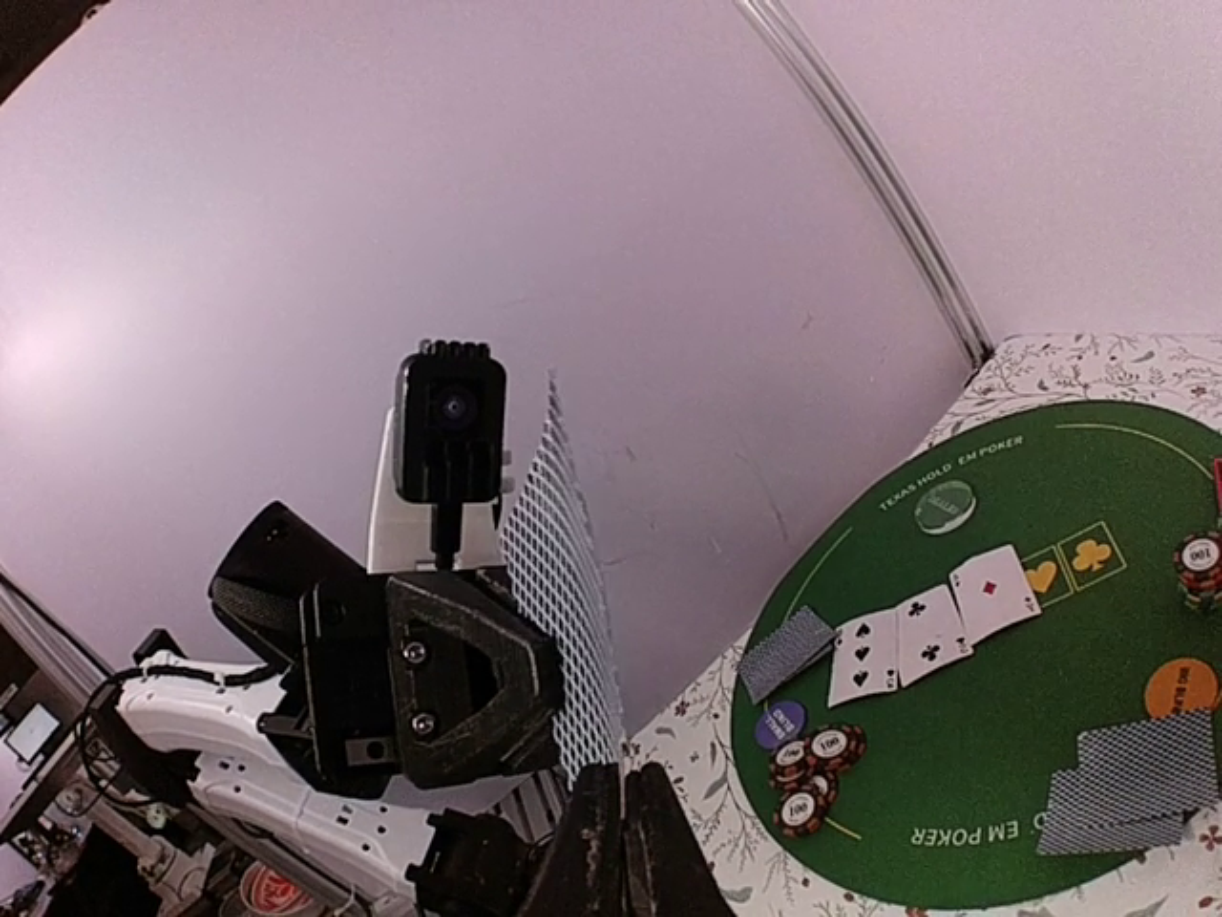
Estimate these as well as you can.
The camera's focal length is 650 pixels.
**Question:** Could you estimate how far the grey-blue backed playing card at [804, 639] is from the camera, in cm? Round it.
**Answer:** 55

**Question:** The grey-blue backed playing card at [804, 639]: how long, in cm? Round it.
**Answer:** 9

